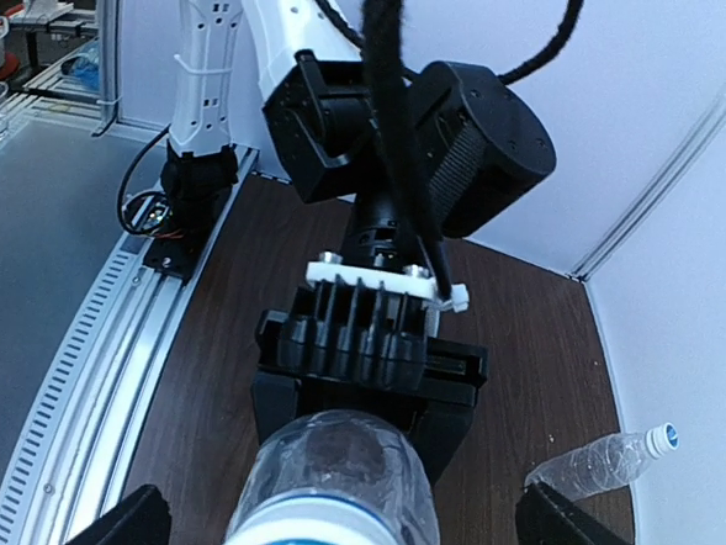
Prompt: Is the cap at pixel column 661, row 438 less than 0.2 m away from the gripper tips or not? Answer yes or no.
Response: No.

Prompt: What lateral offset separates the bottle at pixel column 609, row 463 from the gripper's fingertips? Answer in meters. Positive means left.
Response: -0.282

Prompt: Estimate the distance from the camera to the bottle at pixel column 609, row 463. Answer in meters.
Response: 0.349

